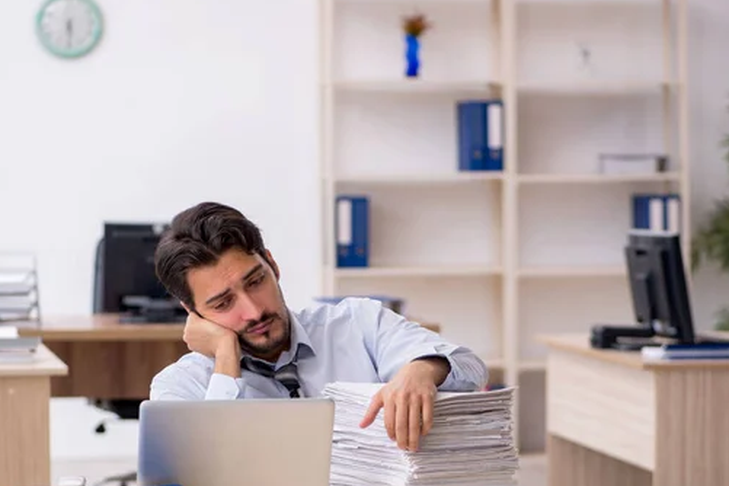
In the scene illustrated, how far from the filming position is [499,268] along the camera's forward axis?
258 inches

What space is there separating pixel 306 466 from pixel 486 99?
4861 mm

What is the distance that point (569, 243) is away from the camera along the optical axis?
22.4ft

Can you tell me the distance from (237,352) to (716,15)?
16.6 feet

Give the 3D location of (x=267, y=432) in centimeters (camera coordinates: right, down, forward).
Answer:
(-14, 28, 196)

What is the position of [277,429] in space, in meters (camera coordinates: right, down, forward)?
(-0.13, 0.27, 1.96)

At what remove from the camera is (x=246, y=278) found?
2451mm

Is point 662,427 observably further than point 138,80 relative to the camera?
No

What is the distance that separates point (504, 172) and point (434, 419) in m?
4.48

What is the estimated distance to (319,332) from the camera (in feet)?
8.54

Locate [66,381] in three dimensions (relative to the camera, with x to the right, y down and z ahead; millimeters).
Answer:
(-1158, 539, 5242)

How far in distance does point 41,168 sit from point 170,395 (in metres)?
4.27

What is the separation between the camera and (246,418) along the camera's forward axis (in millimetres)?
1953

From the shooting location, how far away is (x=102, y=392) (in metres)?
5.25

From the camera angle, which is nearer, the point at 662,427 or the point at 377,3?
the point at 662,427

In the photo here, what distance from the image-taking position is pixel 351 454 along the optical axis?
215 centimetres

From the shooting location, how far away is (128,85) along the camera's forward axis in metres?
6.49

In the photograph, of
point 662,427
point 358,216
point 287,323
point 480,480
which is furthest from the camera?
point 358,216

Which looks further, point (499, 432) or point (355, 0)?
point (355, 0)

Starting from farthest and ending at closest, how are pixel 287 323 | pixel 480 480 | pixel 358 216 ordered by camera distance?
pixel 358 216 → pixel 287 323 → pixel 480 480

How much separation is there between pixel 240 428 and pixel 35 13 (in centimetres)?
485

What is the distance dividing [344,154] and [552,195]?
1.08m

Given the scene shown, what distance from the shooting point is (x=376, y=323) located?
2611 mm
